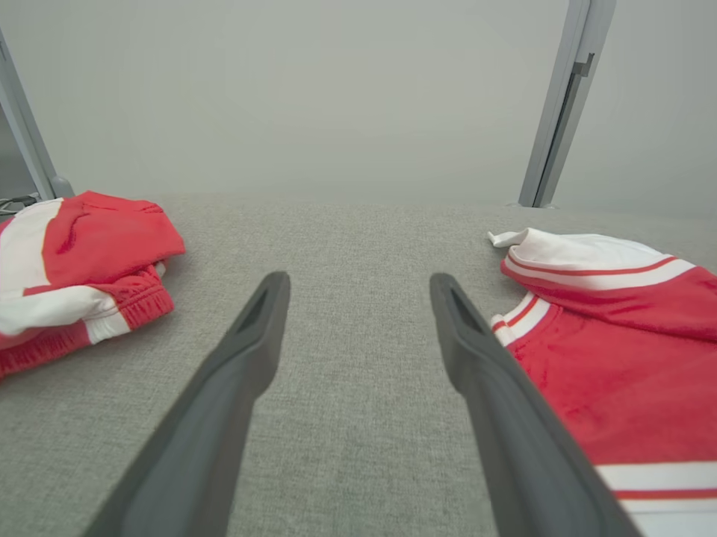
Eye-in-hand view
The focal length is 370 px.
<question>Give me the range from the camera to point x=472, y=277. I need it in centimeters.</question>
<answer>27.2 centimeters.</answer>
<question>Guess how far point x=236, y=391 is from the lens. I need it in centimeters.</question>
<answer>7.1 centimeters.</answer>
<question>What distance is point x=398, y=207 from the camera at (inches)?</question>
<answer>15.9 inches.</answer>
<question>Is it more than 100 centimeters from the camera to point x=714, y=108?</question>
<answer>No.</answer>
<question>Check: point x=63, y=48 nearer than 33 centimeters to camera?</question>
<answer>No.</answer>
